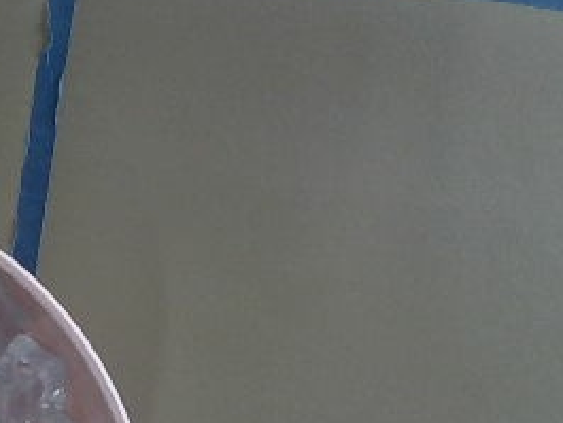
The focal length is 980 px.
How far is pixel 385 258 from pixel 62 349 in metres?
0.129

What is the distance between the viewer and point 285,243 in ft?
1.174

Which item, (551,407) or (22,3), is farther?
(551,407)

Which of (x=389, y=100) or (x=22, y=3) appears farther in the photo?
(x=389, y=100)

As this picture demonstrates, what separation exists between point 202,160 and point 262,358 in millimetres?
74

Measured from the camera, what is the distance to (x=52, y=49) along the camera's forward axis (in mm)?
340

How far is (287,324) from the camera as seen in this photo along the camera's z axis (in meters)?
0.359

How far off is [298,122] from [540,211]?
94 millimetres

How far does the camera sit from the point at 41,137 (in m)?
0.341

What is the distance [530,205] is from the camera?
1.225 feet

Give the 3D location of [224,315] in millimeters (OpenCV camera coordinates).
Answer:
(-21, 37, 355)

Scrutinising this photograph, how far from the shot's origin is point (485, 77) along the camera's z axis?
1.210ft

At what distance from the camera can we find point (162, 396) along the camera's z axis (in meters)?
0.352

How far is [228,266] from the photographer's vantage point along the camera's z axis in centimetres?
35.4

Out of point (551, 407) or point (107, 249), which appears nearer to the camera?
point (107, 249)

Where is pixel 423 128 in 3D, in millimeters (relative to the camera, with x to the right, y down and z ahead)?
(50, -30, 366)

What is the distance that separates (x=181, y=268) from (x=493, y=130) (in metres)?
0.123

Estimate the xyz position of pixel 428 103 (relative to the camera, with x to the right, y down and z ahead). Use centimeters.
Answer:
(5.2, -3.9, 36.5)

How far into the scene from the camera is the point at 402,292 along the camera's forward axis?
36.6 centimetres

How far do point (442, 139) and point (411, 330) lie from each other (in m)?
0.070

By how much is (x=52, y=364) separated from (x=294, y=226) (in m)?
0.104
